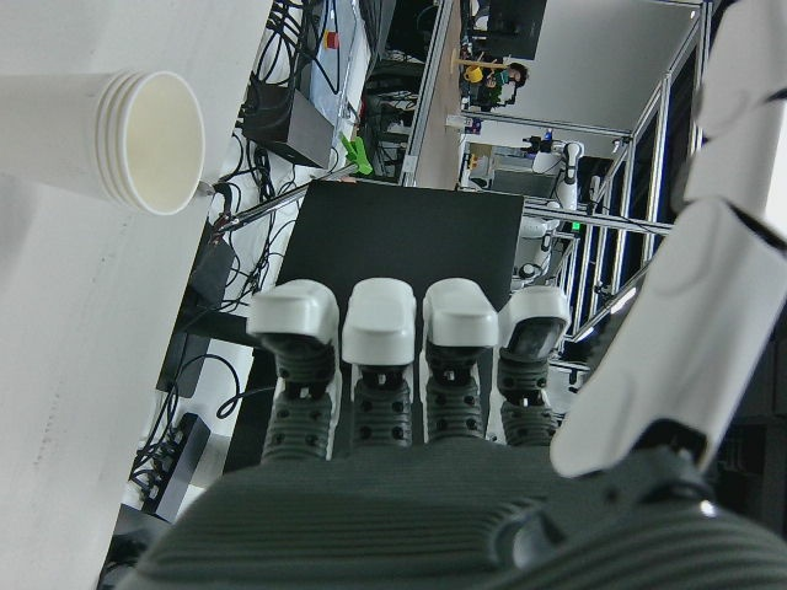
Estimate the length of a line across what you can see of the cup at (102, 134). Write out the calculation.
True size ≈ 6.3 cm
Edge pixels: (102, 74), (102, 197)
Size in pixels = 197 - 74 = 123 px
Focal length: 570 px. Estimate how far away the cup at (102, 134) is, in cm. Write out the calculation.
Distance from the camera = focal length · true size / size in pixels = 570 · 6.3 / 123 = 29.2 cm
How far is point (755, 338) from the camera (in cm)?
8.1
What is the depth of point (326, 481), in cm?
9.6
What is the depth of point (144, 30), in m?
0.468
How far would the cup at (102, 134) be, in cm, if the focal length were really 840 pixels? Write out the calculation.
Distance from the camera = focal length · true size / size in pixels = 840 · 6.3 / 123 = 43.0 cm
